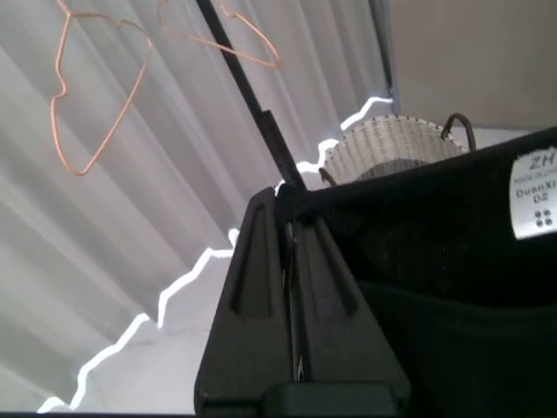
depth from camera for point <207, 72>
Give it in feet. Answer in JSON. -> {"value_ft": 4.4}
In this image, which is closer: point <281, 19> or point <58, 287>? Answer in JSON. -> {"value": "point <58, 287>"}
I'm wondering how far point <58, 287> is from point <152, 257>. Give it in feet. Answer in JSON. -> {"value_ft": 1.1}
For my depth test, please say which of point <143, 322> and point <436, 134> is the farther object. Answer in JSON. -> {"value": "point <143, 322>"}
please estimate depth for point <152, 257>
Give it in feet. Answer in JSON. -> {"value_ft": 4.7}
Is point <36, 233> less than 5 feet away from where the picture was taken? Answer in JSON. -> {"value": true}
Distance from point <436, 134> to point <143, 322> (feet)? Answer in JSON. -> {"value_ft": 4.0}
